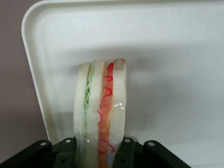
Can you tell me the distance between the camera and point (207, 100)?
0.625 feet

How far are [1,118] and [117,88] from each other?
0.585ft

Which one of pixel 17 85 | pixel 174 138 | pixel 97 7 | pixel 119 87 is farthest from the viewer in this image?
pixel 174 138

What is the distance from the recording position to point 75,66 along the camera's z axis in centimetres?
16.6

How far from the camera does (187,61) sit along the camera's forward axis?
17.1 cm

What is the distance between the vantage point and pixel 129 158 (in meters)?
0.09

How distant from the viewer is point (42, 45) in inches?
6.13

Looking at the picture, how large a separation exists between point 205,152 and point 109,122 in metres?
0.21

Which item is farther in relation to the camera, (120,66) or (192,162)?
(192,162)

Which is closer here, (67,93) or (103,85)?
(103,85)

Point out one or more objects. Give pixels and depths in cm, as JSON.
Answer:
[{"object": "sandwich", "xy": [100, 112], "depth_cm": 11.2}, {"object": "tray", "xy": [168, 45], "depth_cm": 16.4}]

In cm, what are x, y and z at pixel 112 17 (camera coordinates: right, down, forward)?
(-0.1, -7.6, 15.1)

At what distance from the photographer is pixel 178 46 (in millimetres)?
165

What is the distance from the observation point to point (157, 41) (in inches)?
6.37

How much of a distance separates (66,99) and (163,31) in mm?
147

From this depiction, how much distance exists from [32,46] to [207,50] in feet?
0.69

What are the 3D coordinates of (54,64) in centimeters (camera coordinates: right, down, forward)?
(-7.1, -2.6, 16.4)

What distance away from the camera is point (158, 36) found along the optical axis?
0.525ft
